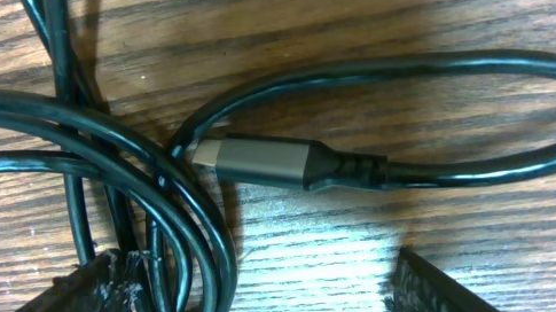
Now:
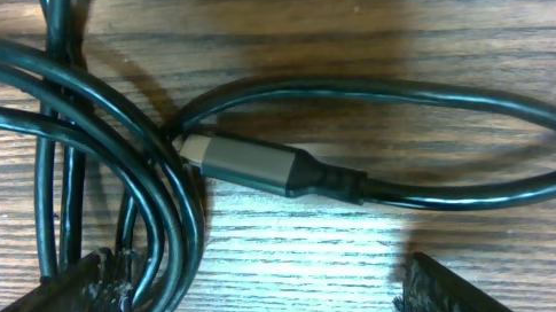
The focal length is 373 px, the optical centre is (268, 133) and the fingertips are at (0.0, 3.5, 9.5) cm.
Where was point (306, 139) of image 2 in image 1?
[334, 132]
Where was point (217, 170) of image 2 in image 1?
[232, 172]
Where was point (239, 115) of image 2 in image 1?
[256, 115]
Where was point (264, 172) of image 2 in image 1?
[279, 168]
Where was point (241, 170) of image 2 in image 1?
[255, 169]
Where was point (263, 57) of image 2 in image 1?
[279, 54]
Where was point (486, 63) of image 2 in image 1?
[516, 25]
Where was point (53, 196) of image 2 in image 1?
[88, 223]
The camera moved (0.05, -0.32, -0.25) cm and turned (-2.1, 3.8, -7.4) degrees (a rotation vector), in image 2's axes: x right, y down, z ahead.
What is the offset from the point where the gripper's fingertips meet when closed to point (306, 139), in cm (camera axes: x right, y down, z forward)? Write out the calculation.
Match in image 1: (334, 132)
Lens distortion: small
Corrected for the turn = (334, 132) rotated by (2.1, -3.8, 7.4) degrees = (309, 125)
Shift in y = 125 - 139 = -14 px
Pixels from centre = 125 - 133 = -8 px
Depth = (focal length × move down - pixels from centre × move ahead) / shift = (373 × (-0.32) - (-8) × (-0.25)) / (-14) = (-119.36 - 2) / (-14) = -121.36 / (-14) = 8.7 cm
Right of the camera = (x - centre x) × depth / focal length = (306 - 268) × 8.7 / 373 = 0.9 cm
Down from the camera = (y - centre y) × depth / focal length = (139 - 133) × 8.7 / 373 = 0.1 cm
Offset = (right, down, depth) - fingertips = (0.9, 0.1, 8.7) - (0.0, 3.5, 9.5) = (0.9, -3.4, -0.8) cm
Between the fingers? no
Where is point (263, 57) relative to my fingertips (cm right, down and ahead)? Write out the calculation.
Match in image 1: (279, 54)
Lens distortion: small
Corrected for the turn = (279, 54) rotated by (2.1, -3.8, 7.4) degrees = (265, 40)
Shift in y = 40 - 57 = -17 px
Pixels from centre = 40 - 133 = -93 px
Depth = (focal length × move down - pixels from centre × move ahead) / shift = (373 × (-0.32) - (-93) × (-0.25)) / (-17) = (-119.36 - 23.25) / (-17) = -142.61 / (-17) = 8.4 cm
Right of the camera = (x - centre x) × depth / focal length = (263 - 268) × 8.4 / 373 = -0.1 cm
Down from the camera = (y - centre y) × depth / focal length = (57 - 133) × 8.4 / 373 = -1.7 cm
Offset = (right, down, depth) - fingertips = (-0.1, -1.7, 8.4) - (0.0, 3.5, 9.5) = (-0.1, -5.2, -1.1) cm
Between the fingers? no
